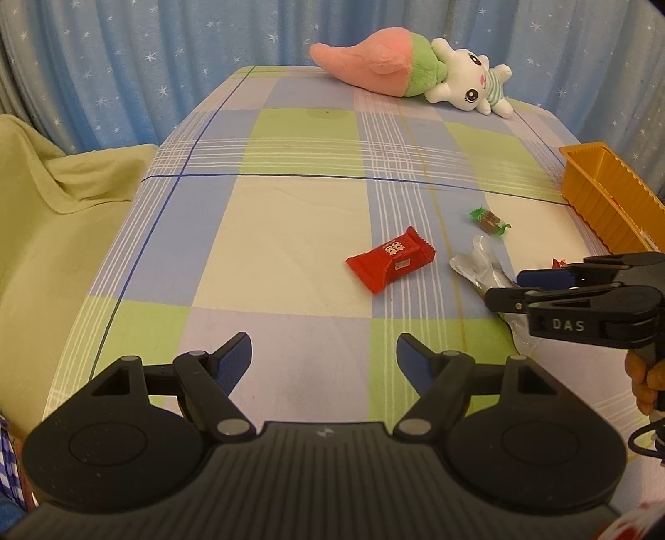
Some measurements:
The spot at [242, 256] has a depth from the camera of 10.7 inches.
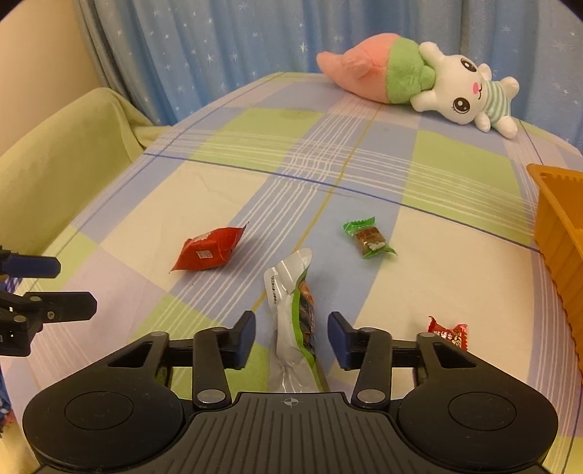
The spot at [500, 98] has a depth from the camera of 11.5 inches.
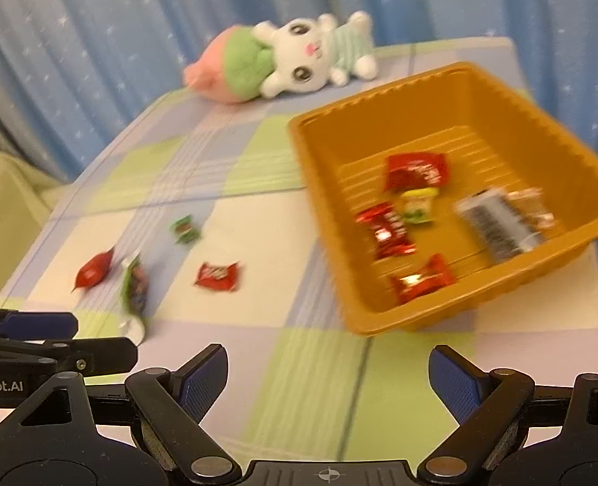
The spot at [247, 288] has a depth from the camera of 14.2 inches.
